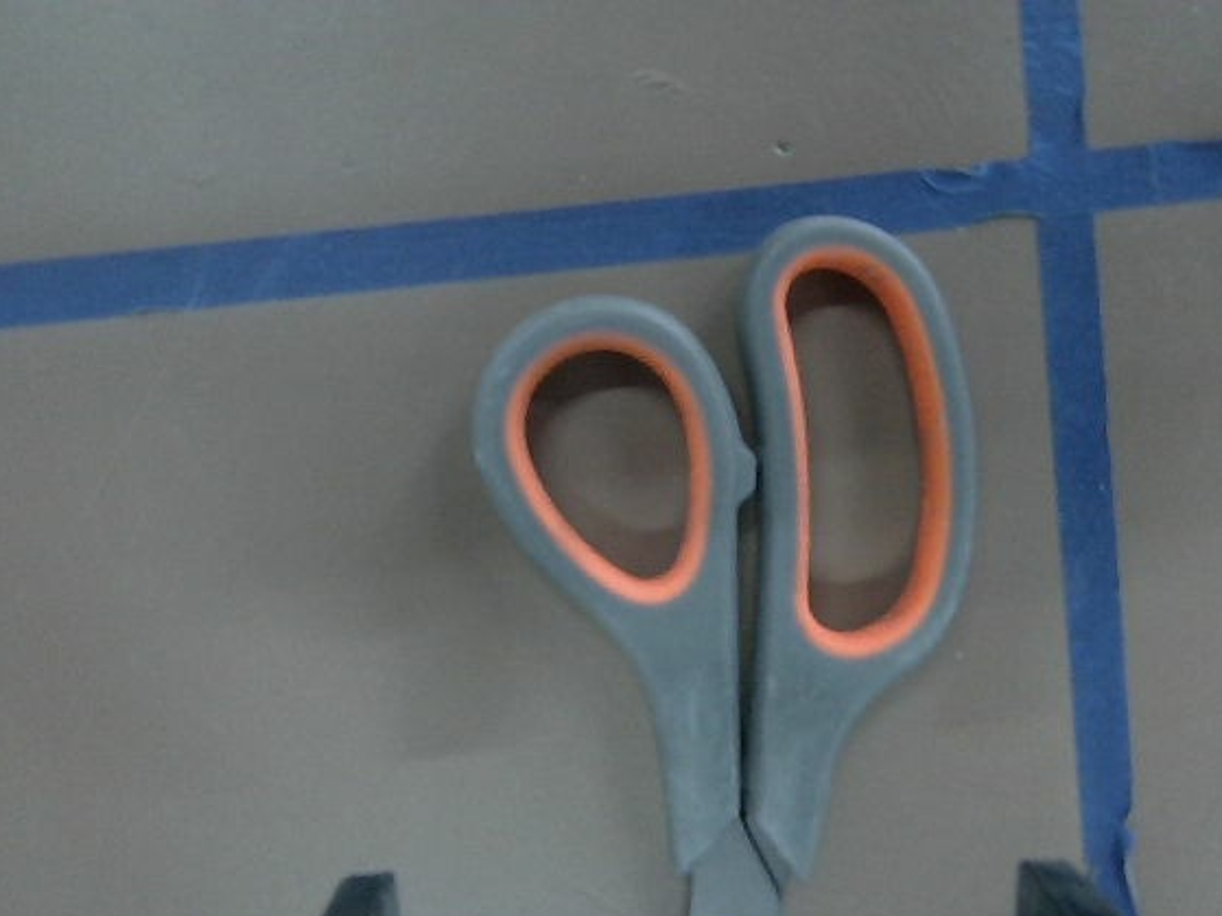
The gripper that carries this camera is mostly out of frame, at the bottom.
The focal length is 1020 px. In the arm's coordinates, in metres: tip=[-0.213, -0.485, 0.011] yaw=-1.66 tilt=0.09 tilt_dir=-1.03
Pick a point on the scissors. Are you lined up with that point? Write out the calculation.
Scissors: pixel (748, 748)
Going straight down, the gripper lands at: (693, 869)
Error right in the image ≈ 0.009 m
Error up in the image ≈ 0.021 m
Image right, in the arm's axes = (cos(yaw), sin(yaw)) = (cos(-1.66), sin(-1.66)) = (-0.089, -0.996)
Image up, in the arm's axes = (-sin(yaw), cos(yaw)) = (0.996, -0.089)
Move = error right · image right + error up · image up = 0.009 · (-0.089, -0.996) + 0.021 · (0.996, -0.089) = (0.020, -0.011) m
Target = tip + move = (-0.213, -0.485) + (0.020, -0.011) = (-0.193, -0.496) m
Length of the move = √(0.020² + (-0.011)²) = 0.023 m
Lined up (within 0.02 m)? 0.023 ≥ 0.02, so no
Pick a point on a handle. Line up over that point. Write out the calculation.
Handle: pixel (818, 672)
Going straight down, the gripper lands at: (693, 869)
Error right in the image ≈ 0.020 m
Error up in the image ≈ 0.034 m
Image right, in the arm's axes = (cos(yaw), sin(yaw)) = (cos(-1.66), sin(-1.66)) = (-0.089, -0.996)
Image up, in the arm's axes = (-sin(yaw), cos(yaw)) = (0.996, -0.089)
Move = error right · image right + error up · image up = 0.020 · (-0.089, -0.996) + 0.034 · (0.996, -0.089) = (0.032, -0.023) m
Target = tip + move = (-0.213, -0.485) + (0.032, -0.023) = (-0.181, -0.508) m
Length of the move = √(0.032² + (-0.023)²) = 0.039 m
Lined up before moving (within 0.02 m)? 0.039 ≥ 0.02, so no
